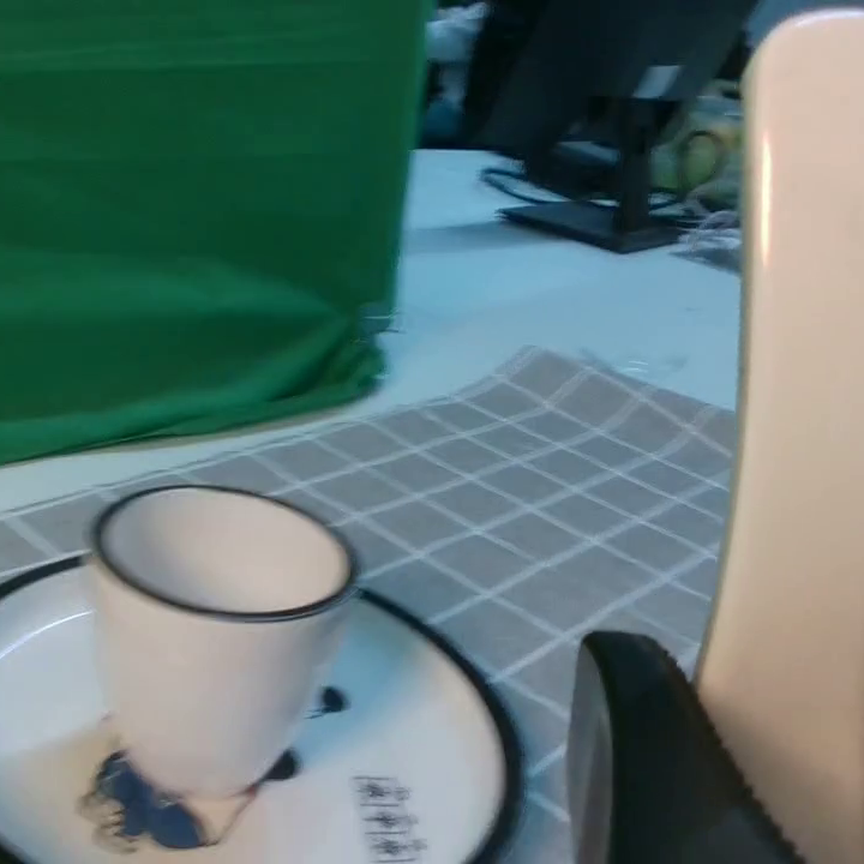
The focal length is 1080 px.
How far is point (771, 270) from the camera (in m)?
0.097
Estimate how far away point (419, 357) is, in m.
0.779
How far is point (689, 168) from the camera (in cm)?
161.5
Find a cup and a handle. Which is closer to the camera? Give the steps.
Cup: pixel (227, 571), depth ≈ 32.5 cm
Handle: pixel (845, 88), depth ≈ 9.4 cm
Compare the depths: 9.4 < 32.5
Closer to the camera: handle
